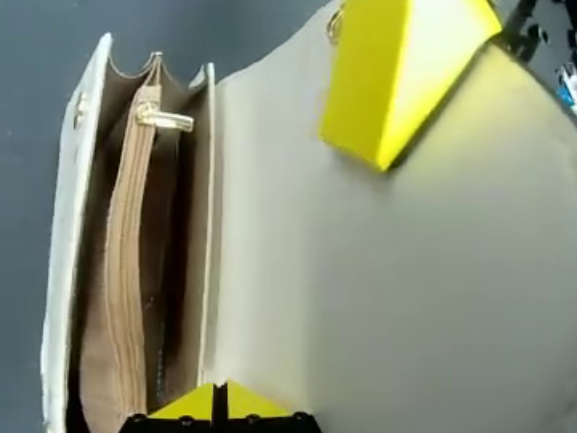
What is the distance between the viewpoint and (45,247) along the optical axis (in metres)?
0.179

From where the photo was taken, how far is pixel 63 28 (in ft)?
0.687

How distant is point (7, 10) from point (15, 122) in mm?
122

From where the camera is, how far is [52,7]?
8.02 inches

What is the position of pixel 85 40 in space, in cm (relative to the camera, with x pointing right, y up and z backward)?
(-16.0, 15.7, -22.2)

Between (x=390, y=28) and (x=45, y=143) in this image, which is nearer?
(x=390, y=28)

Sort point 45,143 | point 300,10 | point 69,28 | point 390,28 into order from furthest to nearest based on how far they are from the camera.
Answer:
point 300,10 > point 69,28 > point 45,143 > point 390,28

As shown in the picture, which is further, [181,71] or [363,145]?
[181,71]

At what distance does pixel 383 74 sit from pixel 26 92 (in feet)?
0.834

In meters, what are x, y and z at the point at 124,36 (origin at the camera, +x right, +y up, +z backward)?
(-0.136, 0.168, -0.248)

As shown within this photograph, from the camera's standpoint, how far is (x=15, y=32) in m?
0.179

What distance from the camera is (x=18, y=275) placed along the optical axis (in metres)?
0.162

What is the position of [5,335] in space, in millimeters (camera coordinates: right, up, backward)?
(-174, -72, -147)

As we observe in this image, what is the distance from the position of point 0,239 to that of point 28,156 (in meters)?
0.062

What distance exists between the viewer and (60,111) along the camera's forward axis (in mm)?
200

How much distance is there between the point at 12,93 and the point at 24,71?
0.023 meters

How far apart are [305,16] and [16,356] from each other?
20.95 inches

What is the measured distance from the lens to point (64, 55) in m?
0.208

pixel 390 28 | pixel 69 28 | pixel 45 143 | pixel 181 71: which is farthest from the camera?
pixel 181 71

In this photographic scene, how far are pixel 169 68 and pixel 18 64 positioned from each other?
133 mm

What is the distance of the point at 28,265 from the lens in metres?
0.168

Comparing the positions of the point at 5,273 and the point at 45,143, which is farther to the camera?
the point at 45,143

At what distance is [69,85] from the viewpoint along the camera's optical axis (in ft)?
0.683
